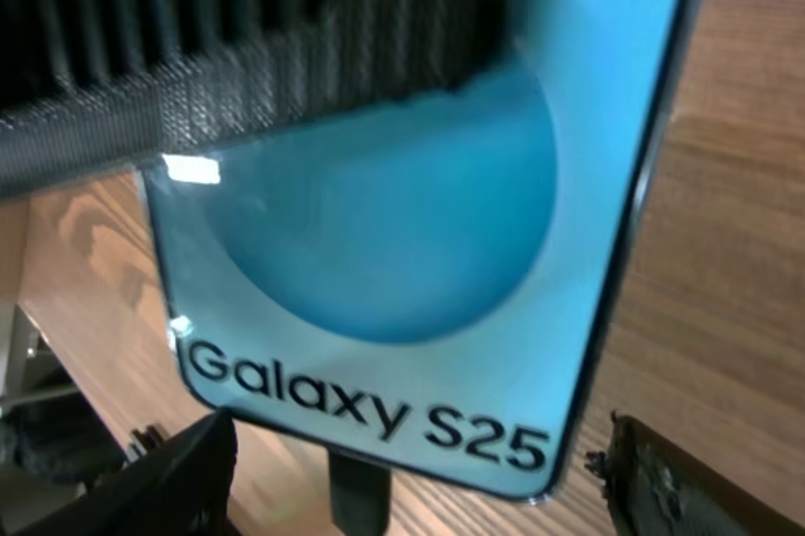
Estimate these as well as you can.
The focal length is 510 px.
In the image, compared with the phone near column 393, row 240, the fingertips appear lower.
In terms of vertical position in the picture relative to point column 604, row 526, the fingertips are further up.
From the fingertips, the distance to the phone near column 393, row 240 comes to 2 inches.
